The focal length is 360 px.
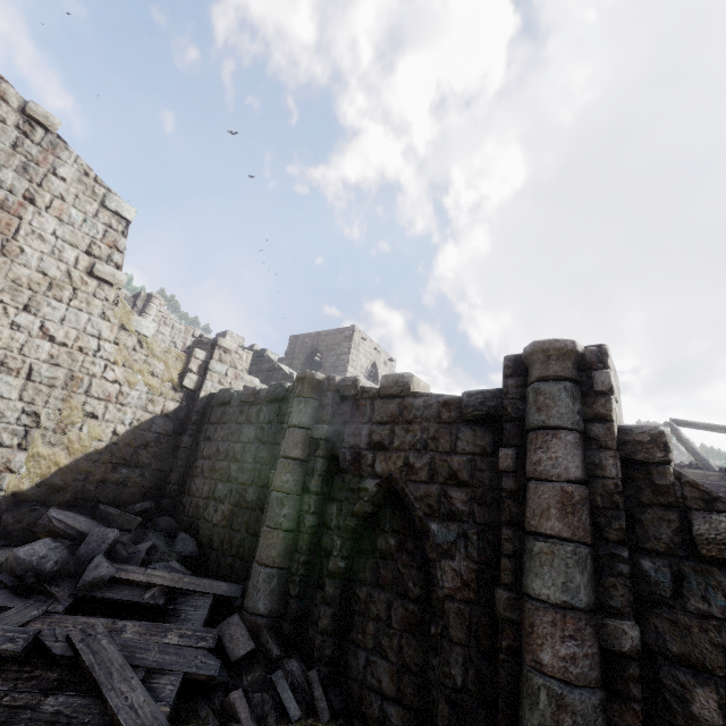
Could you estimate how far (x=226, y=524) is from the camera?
26.7 ft

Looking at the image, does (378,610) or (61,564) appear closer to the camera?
(378,610)

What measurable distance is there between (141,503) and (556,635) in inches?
361

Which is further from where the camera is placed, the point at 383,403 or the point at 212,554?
the point at 212,554

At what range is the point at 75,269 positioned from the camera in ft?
29.0

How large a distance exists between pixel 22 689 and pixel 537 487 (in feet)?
21.2

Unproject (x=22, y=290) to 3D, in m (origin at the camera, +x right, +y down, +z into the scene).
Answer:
(-7.53, -1.59, 8.02)

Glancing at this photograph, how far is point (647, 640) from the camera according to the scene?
363cm

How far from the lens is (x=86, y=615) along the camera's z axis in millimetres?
5438

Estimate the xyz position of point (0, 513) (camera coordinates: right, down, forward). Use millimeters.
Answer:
(-7391, 3065, 7402)

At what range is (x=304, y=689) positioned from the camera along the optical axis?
5.34m

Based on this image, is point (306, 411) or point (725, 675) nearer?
point (725, 675)

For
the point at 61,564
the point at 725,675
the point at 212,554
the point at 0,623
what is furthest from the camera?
the point at 212,554

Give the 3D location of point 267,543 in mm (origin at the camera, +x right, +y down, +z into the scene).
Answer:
(-1696, 3201, 6422)

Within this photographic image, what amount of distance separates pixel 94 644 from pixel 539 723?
540 cm

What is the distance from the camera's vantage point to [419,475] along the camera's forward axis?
5766 millimetres

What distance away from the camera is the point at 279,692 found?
5031 millimetres

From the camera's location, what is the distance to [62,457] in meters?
8.26

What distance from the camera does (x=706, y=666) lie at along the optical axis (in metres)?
3.35

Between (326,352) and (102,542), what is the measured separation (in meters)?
18.5

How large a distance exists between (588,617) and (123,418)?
33.5ft

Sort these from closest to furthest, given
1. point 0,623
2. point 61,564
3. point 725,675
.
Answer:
point 725,675 < point 0,623 < point 61,564

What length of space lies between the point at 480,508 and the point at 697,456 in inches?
729
